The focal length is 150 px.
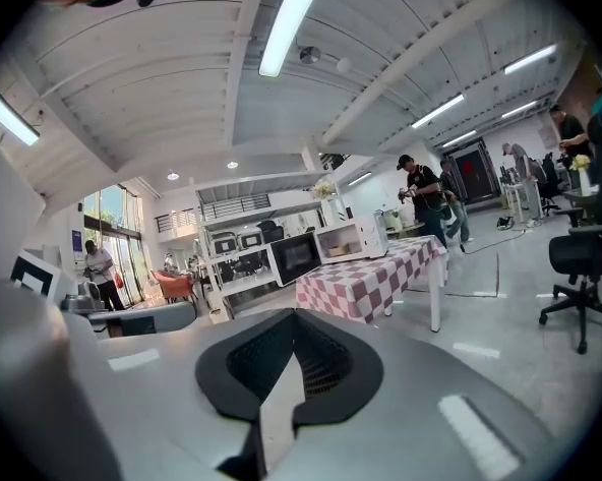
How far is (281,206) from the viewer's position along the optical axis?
1.900 m

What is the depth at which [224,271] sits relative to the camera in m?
2.643

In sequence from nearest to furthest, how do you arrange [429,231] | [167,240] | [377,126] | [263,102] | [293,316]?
[293,316] → [263,102] → [429,231] → [377,126] → [167,240]

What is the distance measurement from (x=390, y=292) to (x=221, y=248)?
5.405 feet

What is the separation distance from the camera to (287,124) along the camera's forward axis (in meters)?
2.258

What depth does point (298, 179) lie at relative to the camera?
7.252 feet

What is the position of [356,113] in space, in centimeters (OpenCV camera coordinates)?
(93.2, -210.0, 203.2)

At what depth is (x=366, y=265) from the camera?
2.457 ft

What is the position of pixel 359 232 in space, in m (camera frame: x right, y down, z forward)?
(0.336, -0.046, 0.853)

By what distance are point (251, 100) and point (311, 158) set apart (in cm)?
144.2

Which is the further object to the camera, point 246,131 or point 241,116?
point 246,131

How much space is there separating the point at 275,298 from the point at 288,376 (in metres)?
1.524

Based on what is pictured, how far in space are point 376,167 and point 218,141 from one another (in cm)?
461.4

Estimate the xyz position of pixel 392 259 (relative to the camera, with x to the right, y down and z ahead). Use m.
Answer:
(0.460, 0.099, 0.713)

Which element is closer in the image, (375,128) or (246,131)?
(246,131)

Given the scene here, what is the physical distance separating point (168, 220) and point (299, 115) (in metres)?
6.750

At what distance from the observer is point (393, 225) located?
6.544 feet

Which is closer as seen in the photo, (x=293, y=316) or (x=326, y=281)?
(x=293, y=316)

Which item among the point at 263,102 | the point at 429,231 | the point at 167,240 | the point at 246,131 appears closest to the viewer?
the point at 263,102

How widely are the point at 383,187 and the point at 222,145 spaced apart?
4.636 meters

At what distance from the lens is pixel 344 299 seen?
23.62 inches

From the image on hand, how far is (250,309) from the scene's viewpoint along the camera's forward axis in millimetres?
2138

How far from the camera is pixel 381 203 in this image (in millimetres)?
4700
